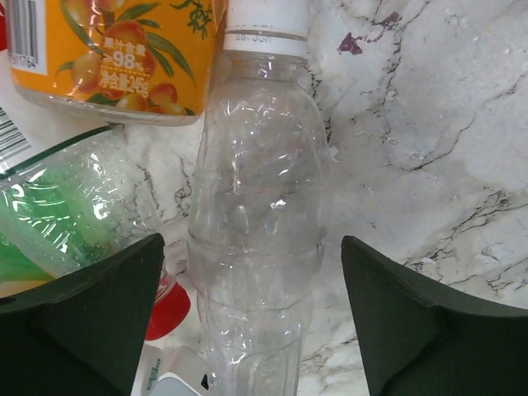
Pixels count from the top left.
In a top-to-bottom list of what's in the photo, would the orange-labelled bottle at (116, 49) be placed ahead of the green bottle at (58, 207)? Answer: Yes.
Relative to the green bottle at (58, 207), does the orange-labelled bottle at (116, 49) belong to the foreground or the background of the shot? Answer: The foreground.
